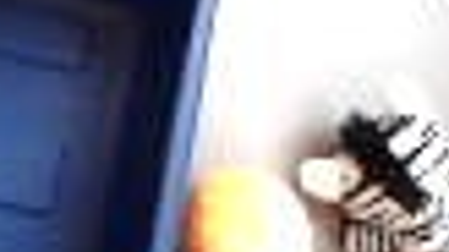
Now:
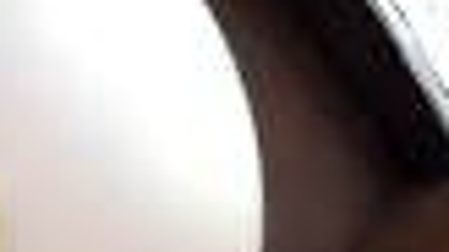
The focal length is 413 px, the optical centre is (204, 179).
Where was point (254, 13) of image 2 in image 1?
hidden
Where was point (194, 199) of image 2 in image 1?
hidden
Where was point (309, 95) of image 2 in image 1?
out of view
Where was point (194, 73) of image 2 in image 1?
out of view
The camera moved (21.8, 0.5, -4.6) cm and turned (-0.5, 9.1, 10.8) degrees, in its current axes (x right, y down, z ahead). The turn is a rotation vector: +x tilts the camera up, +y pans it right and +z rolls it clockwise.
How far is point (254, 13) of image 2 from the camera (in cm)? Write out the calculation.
Match in image 1: hidden, so can't triangulate
Estimated depth ≈ 125.4 cm
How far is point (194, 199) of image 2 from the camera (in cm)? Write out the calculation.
Match in image 1: hidden, so can't triangulate
Estimated depth ≈ 49.7 cm
